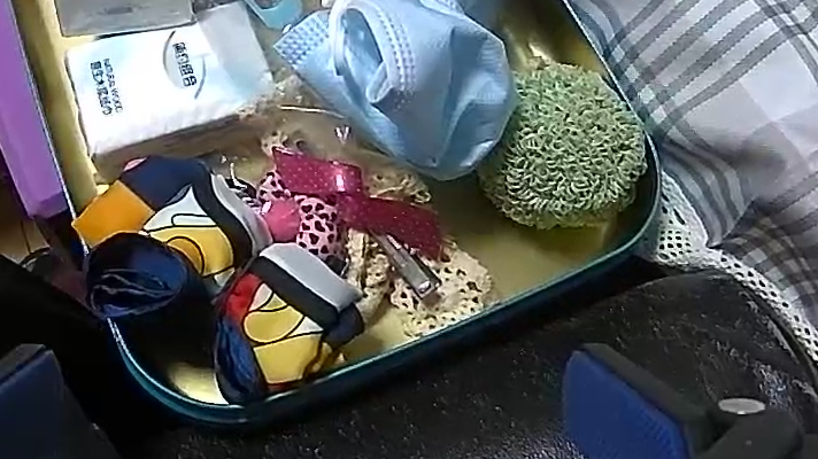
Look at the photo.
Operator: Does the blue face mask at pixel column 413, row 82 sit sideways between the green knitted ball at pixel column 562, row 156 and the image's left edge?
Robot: Yes
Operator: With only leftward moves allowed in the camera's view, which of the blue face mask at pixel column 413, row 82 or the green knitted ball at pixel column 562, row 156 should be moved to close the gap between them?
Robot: The green knitted ball
